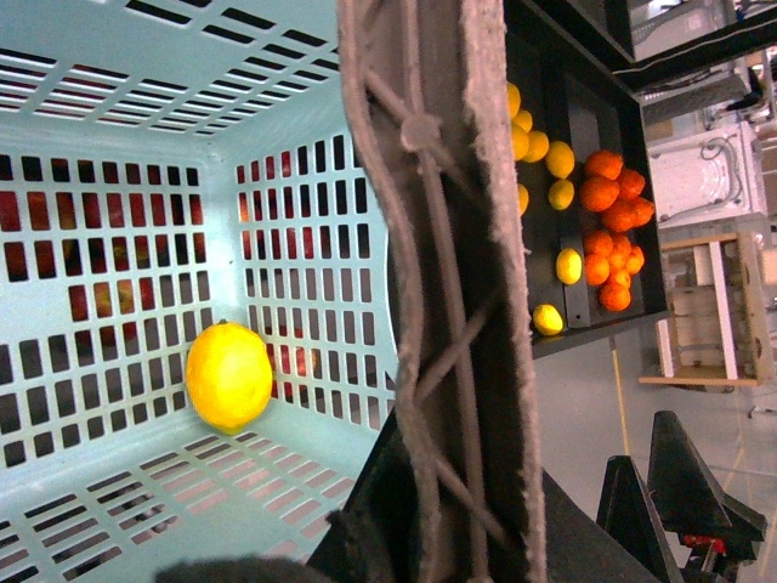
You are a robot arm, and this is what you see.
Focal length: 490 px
Question: Could a parallel gripper set to 1 inch close around the round bright-yellow lemon? Yes or no?
Answer: No.

